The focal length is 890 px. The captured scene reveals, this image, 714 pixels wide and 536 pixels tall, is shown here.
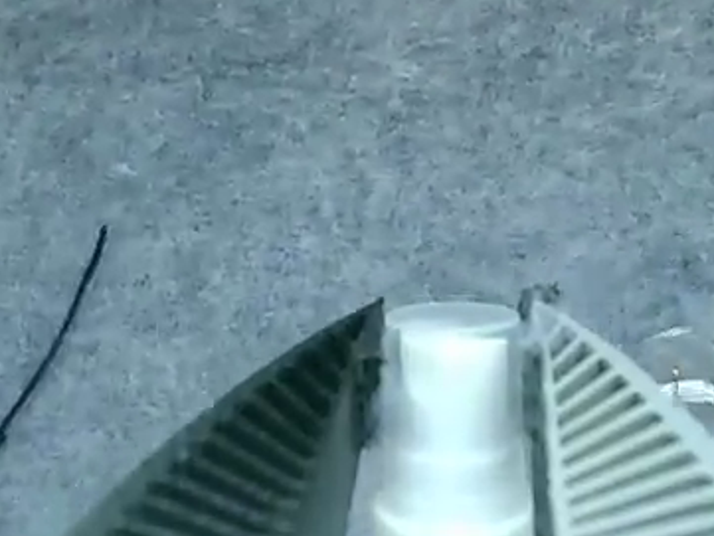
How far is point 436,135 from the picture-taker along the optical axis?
0.813 ft

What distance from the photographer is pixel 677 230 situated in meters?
0.232

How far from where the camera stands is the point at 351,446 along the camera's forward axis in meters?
0.121

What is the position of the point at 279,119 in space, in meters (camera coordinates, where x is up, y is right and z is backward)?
(0.043, -0.023, -0.260)

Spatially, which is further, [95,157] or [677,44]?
[95,157]

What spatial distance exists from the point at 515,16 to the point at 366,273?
0.083 meters

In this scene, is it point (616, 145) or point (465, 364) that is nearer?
point (465, 364)

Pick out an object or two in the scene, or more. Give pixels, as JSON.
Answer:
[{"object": "black zip tie", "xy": [26, 390]}]

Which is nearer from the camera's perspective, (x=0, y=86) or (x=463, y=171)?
(x=463, y=171)

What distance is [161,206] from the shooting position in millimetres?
271

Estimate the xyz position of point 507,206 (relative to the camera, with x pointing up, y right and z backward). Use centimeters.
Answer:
(1.7, 4.1, -24.3)

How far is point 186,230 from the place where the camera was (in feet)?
0.883

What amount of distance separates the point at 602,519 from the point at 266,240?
18.2cm

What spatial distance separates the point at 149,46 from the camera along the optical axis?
0.271 metres

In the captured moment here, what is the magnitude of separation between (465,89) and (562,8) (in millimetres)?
34

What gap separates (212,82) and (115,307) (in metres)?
0.074

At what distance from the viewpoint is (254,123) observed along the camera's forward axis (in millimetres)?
263

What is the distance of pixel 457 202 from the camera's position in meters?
0.247
